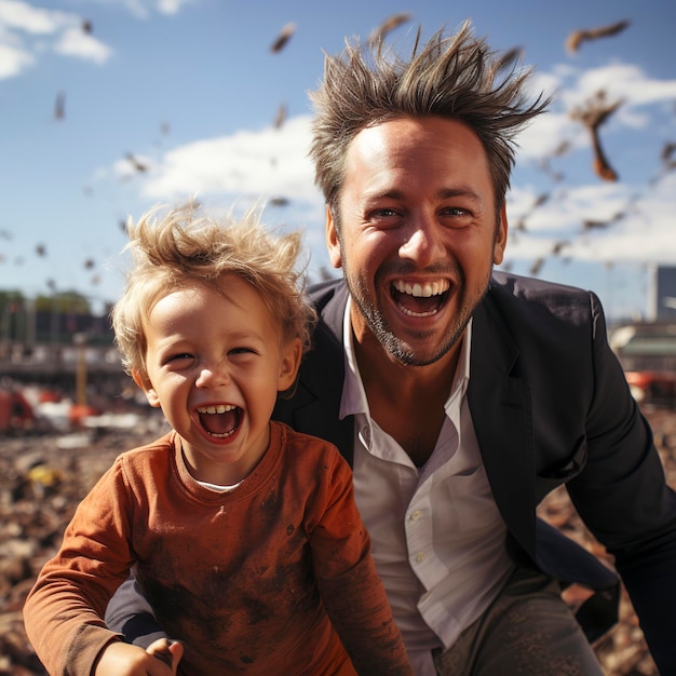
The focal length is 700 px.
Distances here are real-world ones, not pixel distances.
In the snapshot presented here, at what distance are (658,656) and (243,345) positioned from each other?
6.53ft

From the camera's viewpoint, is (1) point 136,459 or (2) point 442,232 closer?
(1) point 136,459

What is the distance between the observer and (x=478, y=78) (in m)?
2.39

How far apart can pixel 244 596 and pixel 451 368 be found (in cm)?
114

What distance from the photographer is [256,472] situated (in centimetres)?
182

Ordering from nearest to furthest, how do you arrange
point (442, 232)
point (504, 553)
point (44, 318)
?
point (442, 232), point (504, 553), point (44, 318)

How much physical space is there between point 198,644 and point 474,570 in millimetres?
1208

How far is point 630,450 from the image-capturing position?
262 cm

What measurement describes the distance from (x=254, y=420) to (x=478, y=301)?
0.97 metres

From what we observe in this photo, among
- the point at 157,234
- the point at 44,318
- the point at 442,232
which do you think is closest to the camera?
the point at 157,234

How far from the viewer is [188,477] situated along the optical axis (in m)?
1.81

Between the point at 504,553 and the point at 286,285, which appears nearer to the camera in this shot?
the point at 286,285

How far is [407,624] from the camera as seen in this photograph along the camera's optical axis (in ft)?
8.59

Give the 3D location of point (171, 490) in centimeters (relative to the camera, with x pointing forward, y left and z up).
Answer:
(182, 44, -40)

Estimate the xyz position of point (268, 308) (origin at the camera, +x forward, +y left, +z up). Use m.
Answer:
(1.86, 0.19, 0.08)

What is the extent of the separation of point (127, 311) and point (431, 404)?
3.94ft

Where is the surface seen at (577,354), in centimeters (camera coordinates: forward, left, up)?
(249, -85, -6)

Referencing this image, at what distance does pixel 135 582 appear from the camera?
2.09m

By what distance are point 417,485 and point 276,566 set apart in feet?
2.57

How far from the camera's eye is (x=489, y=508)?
2.60m

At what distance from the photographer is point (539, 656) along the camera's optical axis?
255 centimetres

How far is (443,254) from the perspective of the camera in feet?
7.25

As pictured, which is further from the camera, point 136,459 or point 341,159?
point 341,159
